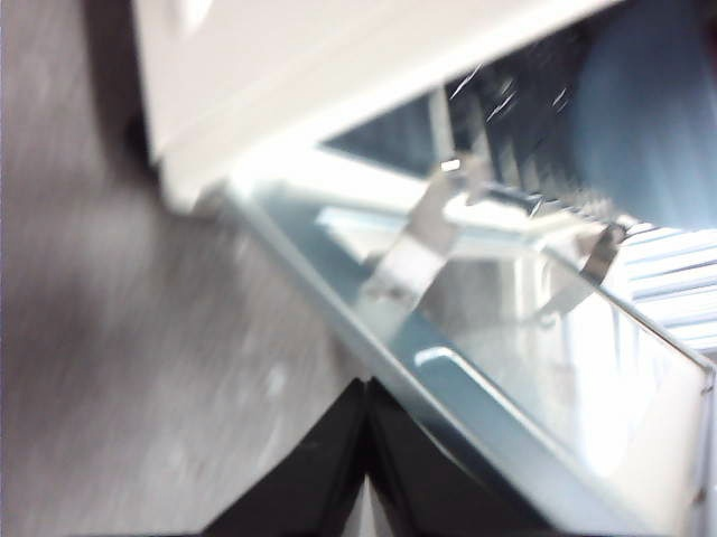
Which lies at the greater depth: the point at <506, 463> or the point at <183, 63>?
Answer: The point at <183, 63> sits farther back.
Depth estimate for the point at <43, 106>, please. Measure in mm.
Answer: About 152 mm from the camera.
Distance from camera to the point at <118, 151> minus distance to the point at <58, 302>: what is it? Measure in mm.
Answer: Looks like 24 mm.
